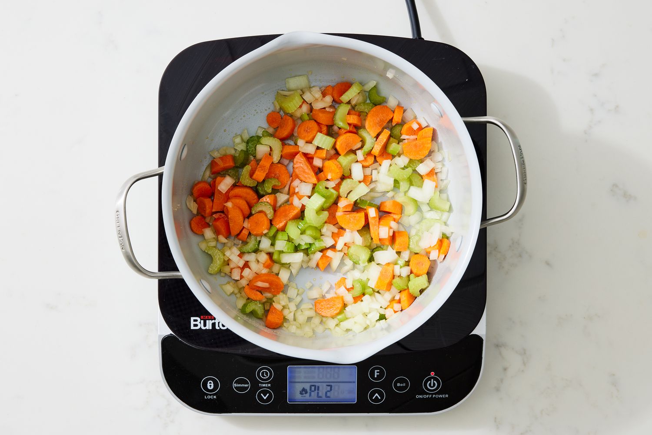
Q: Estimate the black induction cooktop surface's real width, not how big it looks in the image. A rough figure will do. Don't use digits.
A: Thirty-one centimetres
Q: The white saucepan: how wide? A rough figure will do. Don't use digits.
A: Thirty-one centimetres
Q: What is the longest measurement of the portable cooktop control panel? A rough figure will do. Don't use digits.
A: Thirty centimetres
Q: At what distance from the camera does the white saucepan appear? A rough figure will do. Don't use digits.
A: Sixty-six centimetres
